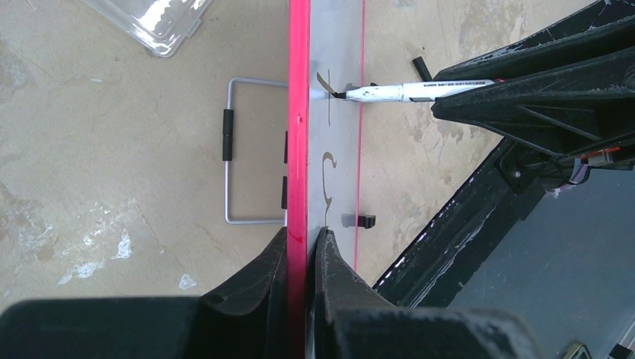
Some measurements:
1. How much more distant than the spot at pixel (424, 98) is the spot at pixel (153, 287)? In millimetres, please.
Roughly 162 millimetres farther from the camera.
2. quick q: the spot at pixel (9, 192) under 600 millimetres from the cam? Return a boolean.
true
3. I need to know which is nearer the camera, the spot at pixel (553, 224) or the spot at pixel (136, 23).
The spot at pixel (136, 23) is closer to the camera.
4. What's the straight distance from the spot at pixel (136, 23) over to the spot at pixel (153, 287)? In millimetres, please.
Around 257 millimetres.
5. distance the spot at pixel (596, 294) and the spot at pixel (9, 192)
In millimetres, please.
Straight line: 865 millimetres.
